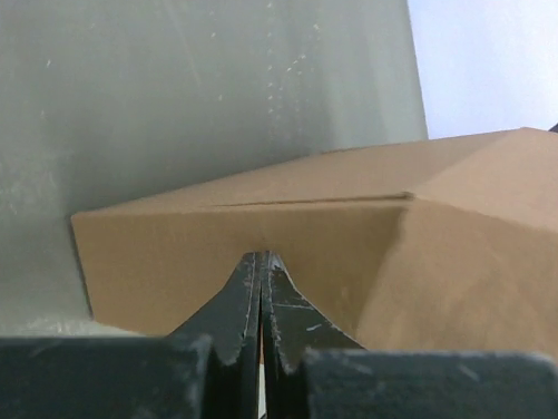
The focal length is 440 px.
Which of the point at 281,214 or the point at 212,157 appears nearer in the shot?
the point at 281,214

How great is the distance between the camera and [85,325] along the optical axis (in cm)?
23.1

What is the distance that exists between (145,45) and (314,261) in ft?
0.672

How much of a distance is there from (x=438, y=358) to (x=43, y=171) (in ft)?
0.749

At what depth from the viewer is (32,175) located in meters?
0.212

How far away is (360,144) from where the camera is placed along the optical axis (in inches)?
20.80

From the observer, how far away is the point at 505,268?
0.129m

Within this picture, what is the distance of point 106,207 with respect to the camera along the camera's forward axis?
24.5 centimetres

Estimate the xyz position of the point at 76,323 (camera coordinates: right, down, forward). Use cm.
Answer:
(-10.8, 6.1, 22.7)

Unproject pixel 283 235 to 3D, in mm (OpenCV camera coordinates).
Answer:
(1, 9, 146)

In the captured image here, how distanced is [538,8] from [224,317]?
77.3cm

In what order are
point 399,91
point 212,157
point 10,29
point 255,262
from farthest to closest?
point 399,91 > point 212,157 > point 10,29 > point 255,262

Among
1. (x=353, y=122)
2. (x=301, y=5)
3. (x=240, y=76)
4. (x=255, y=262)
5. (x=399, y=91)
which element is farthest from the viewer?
(x=399, y=91)

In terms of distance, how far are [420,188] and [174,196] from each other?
14.2 cm

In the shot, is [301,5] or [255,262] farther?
[301,5]

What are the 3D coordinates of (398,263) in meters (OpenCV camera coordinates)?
(0.035, 0.016, 0.129)

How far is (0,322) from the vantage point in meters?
0.196

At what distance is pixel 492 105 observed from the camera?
72.8 cm

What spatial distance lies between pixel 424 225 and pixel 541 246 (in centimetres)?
3.4

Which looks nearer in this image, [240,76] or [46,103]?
[46,103]

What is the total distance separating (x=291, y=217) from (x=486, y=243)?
5.9 centimetres

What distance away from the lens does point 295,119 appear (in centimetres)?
41.5

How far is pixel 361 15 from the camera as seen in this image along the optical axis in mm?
555
